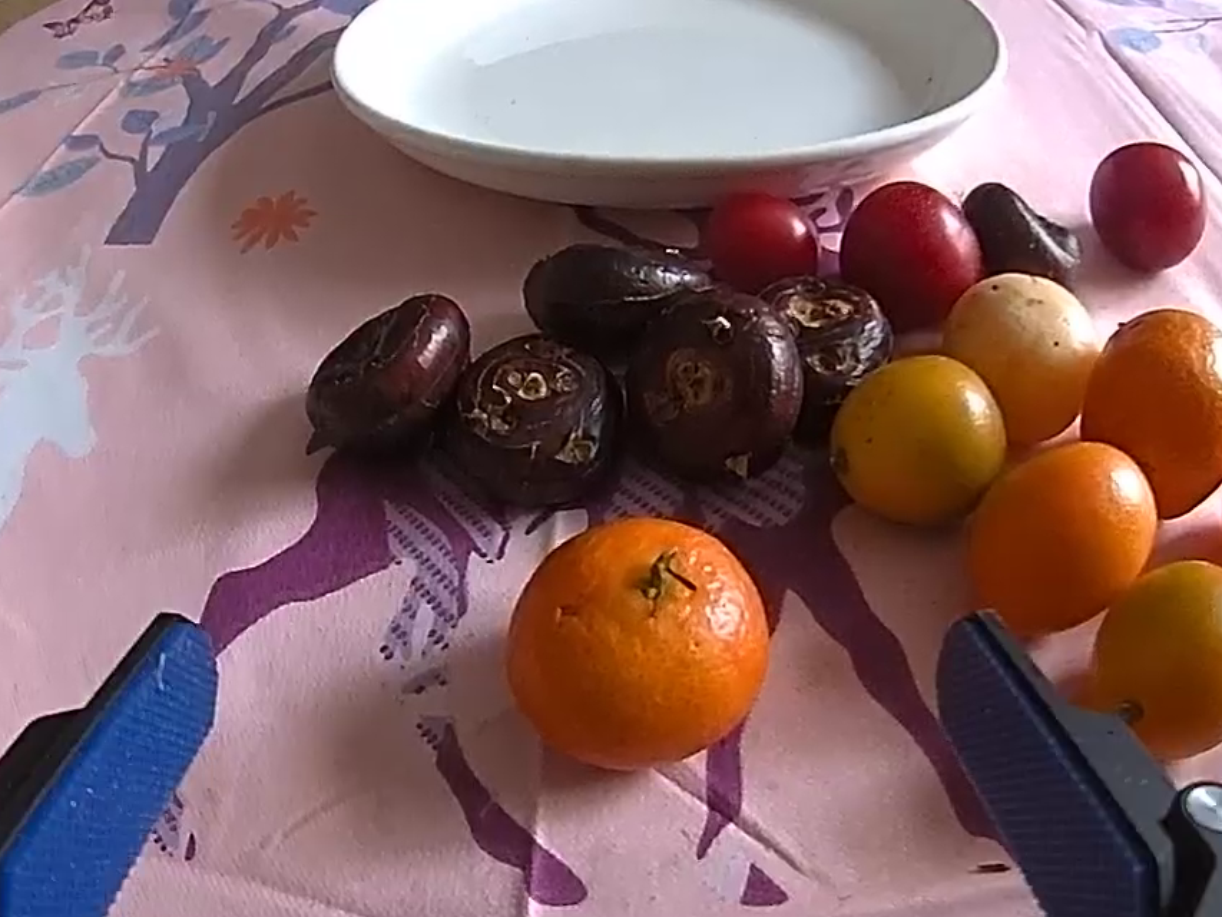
(1) Does the small orange mandarin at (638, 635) measure narrower than 90 mm? Return a boolean.
Solution: true
(2) The small orange mandarin at (638, 635) needs to end up where the white plate at (653, 66) is; how far left/right, up/down and forward/back should it go by the camera's axes?
Solution: right: 22 mm / up: 168 mm / forward: 210 mm
